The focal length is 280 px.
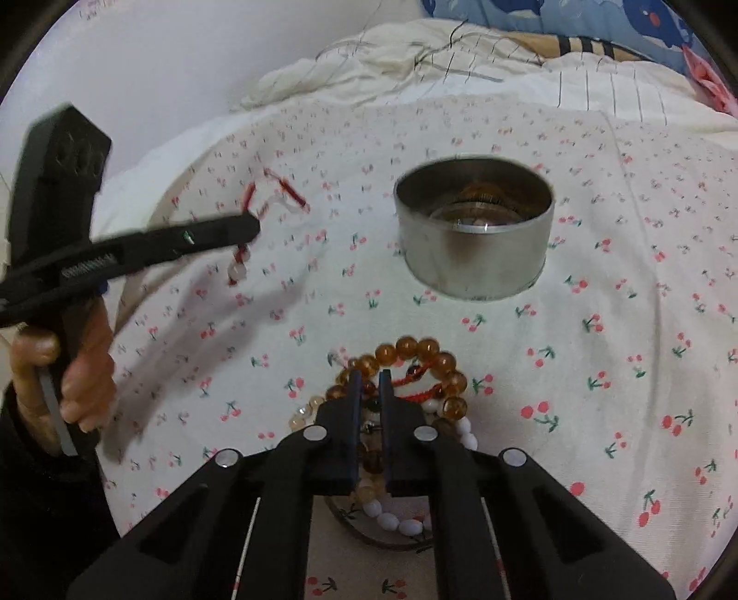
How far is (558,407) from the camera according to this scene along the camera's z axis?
100mm

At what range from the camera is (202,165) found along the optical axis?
1.084 ft

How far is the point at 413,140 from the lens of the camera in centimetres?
29.3

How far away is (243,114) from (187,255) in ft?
1.860

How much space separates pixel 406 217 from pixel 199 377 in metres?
0.175

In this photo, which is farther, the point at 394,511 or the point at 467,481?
the point at 394,511

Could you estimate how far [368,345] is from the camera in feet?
0.514

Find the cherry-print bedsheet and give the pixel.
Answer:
[622,346]

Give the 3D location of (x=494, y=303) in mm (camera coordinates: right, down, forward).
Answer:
(68, -3, 145)

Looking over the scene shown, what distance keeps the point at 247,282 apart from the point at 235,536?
22.9 centimetres

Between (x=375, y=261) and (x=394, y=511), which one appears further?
(x=375, y=261)

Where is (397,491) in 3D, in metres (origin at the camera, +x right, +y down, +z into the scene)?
(0.007, 0.048, 0.064)

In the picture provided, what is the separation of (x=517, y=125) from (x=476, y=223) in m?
0.220

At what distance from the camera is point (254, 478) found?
62 millimetres

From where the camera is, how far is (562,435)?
3.62 inches

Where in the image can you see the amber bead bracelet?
(428, 355)

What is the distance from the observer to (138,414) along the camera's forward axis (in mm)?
160

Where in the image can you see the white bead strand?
(392, 519)

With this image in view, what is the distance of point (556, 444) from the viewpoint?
0.091 metres

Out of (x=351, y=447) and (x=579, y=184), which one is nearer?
(x=351, y=447)
